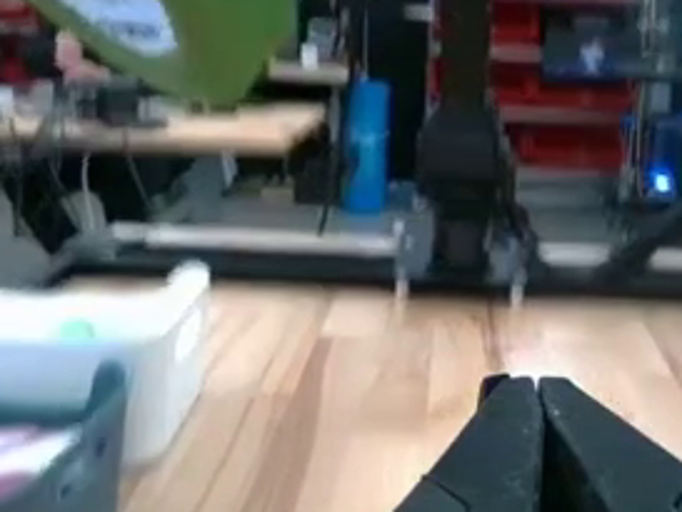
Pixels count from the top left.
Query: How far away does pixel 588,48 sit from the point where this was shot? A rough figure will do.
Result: 417 centimetres
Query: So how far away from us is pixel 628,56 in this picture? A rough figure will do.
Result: 410 centimetres
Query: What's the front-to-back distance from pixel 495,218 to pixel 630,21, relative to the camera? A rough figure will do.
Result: 331 centimetres
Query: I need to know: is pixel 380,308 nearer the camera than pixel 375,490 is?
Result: Nope
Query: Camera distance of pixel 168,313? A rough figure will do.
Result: 49 centimetres
